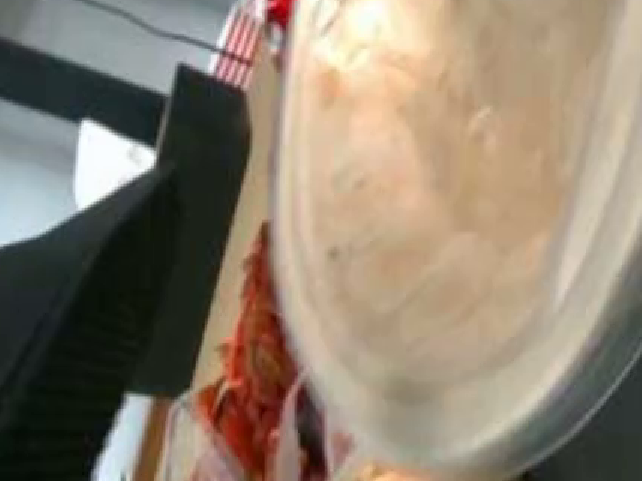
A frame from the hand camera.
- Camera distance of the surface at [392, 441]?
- 16.3 cm.
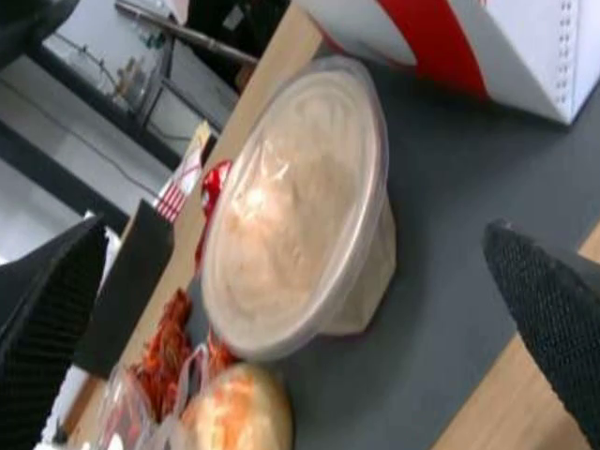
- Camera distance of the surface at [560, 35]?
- 22.1 cm.
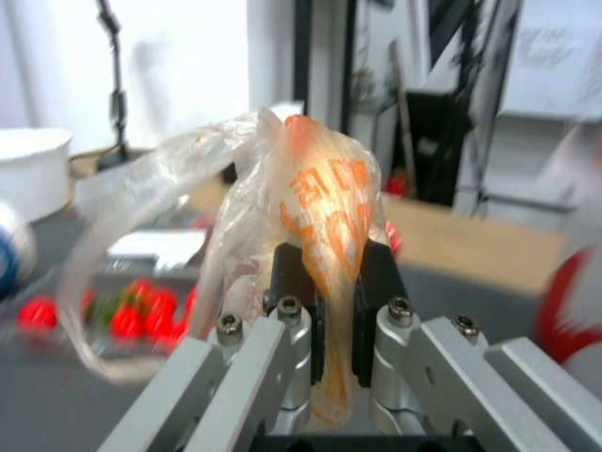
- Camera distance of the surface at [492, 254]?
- 46.7 cm.
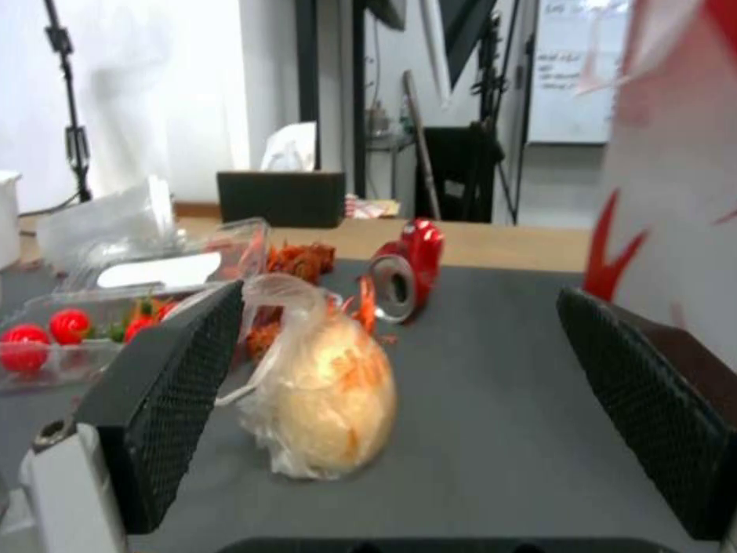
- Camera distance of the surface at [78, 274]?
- 39.7 cm.
